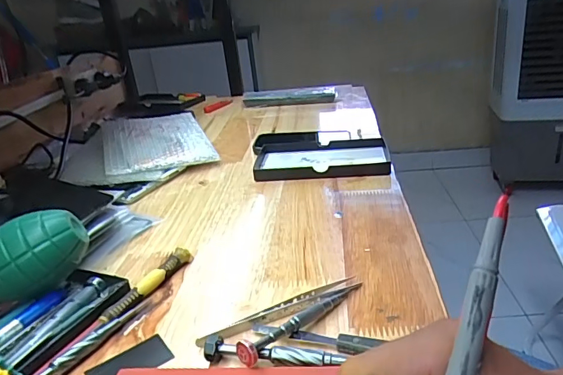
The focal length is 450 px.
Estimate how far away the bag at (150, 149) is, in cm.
67.7
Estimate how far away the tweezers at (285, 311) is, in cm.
33.5
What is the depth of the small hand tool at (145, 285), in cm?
37.0
